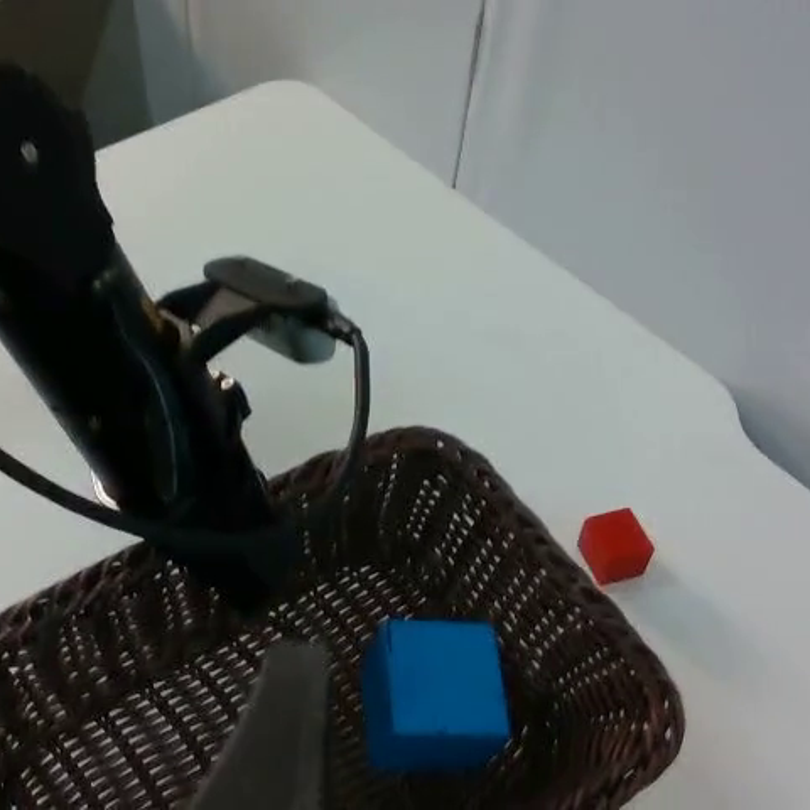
The depth of the blue block near (434,699) is 44 centimeters.
The width of the red block near (613,544) is 4 centimeters.
The distance separating the blue block near (434,699) and the red block near (613,544) is roughly 19 centimeters.
